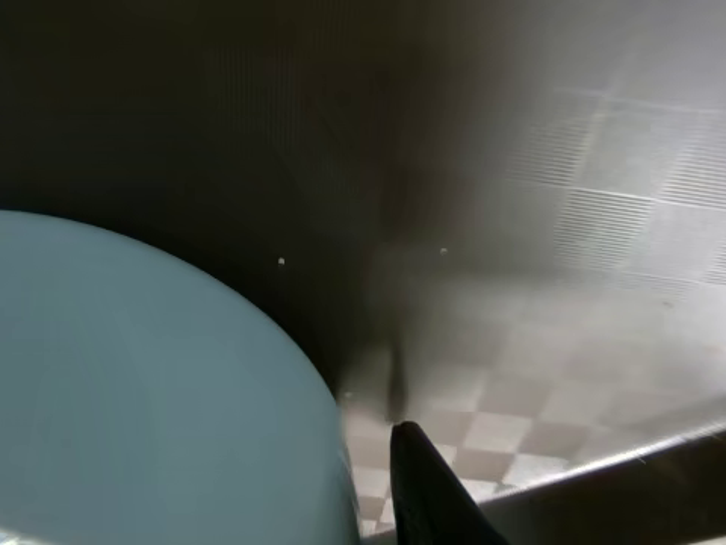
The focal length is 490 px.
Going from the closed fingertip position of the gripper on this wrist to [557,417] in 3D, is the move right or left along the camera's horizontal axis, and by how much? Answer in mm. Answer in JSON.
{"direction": "right", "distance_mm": 39}

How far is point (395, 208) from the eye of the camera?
0.228 ft

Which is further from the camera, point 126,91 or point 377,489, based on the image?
point 377,489

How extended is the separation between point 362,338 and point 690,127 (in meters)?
0.056

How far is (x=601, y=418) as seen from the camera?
9.5 centimetres

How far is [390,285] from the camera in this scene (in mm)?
78

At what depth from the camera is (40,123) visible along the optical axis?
6.5 centimetres

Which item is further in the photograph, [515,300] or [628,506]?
[628,506]

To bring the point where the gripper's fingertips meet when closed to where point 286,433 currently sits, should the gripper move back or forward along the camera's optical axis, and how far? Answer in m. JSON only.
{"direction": "back", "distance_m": 0.027}

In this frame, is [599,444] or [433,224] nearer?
[433,224]

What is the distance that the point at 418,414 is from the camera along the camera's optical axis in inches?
3.85

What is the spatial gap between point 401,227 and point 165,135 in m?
0.035

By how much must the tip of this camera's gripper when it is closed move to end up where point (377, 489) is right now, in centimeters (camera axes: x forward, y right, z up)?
(2.2, 0.4, -1.8)

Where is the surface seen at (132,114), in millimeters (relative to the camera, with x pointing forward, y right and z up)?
(64, -30, 21)

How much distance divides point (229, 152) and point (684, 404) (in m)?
0.092

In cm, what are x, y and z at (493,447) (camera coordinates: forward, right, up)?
(10.3, 2.7, -3.7)

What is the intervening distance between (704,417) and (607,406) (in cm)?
1.9

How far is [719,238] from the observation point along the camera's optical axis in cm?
6.9

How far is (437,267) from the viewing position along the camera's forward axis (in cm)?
7.5

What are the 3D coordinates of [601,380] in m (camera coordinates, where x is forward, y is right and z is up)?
(0.088, 0.043, -0.020)

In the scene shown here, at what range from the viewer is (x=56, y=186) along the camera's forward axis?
0.232 feet

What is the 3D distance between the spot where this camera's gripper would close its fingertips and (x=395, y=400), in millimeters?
11

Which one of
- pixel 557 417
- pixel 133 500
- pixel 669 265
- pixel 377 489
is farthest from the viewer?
pixel 377 489

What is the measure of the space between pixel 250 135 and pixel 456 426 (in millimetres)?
69

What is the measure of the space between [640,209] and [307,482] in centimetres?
6.0

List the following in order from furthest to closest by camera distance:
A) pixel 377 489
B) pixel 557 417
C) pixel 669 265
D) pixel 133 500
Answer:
pixel 377 489 → pixel 557 417 → pixel 669 265 → pixel 133 500

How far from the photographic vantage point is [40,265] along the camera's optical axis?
6.1cm
